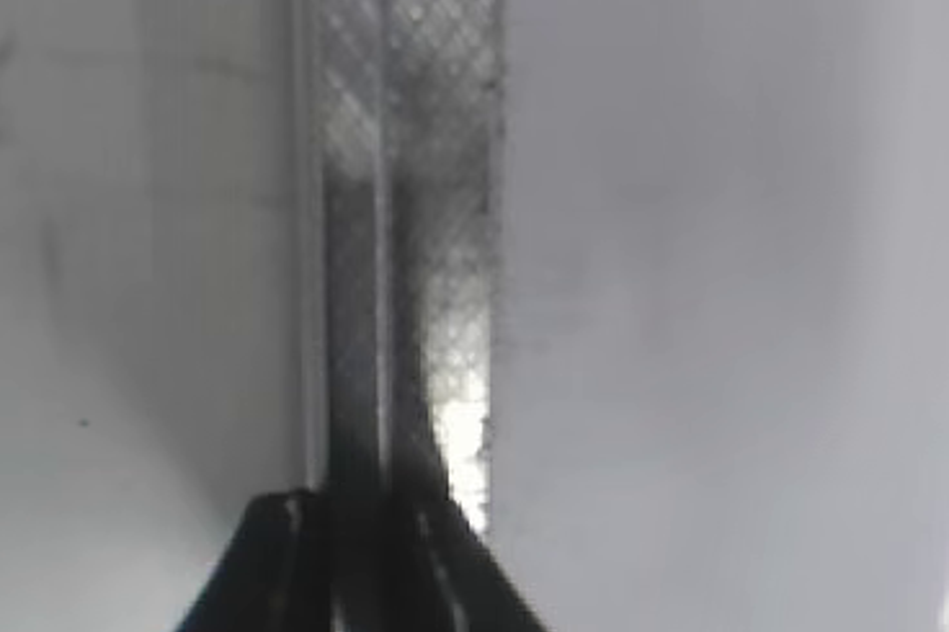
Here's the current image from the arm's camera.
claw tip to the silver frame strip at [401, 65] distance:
0.049 m
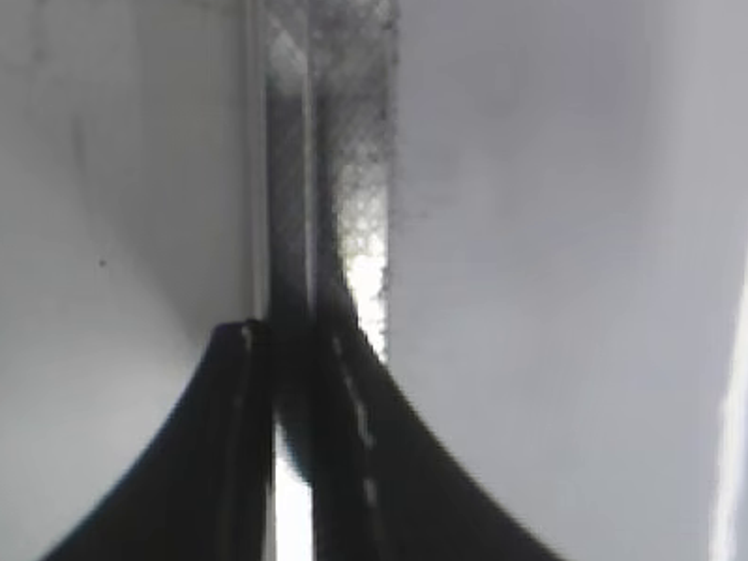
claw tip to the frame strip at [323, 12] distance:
0.050 m
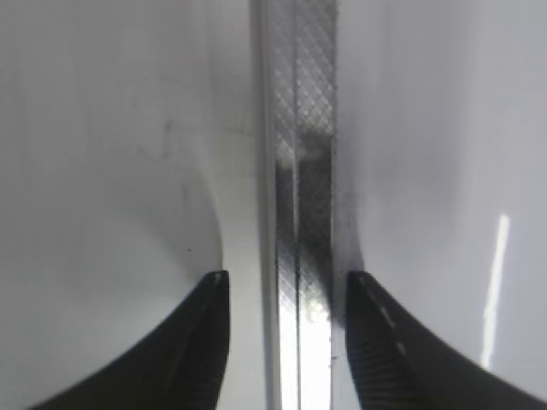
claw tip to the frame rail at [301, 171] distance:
0.038 m
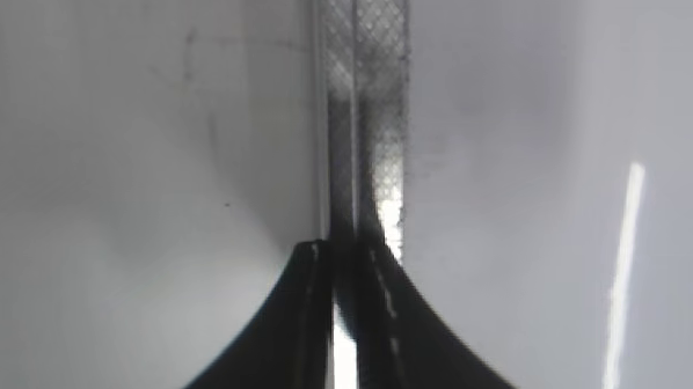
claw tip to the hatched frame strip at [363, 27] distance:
0.054 m
